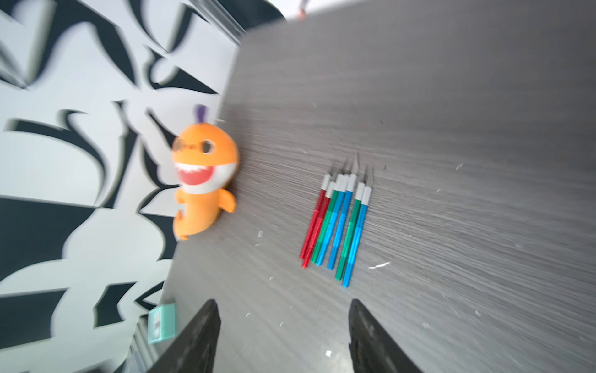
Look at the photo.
### Which sits further from the lens, the spot at (347, 182) or the teal box at (161, 323)?
The teal box at (161, 323)

### The spot at (424, 54) further away than the spot at (446, 346)?
Yes

### camera distance: the spot at (127, 318) less than the spot at (428, 14)?
No

### Camera distance of the spot at (219, 219), in inches?
16.7 inches

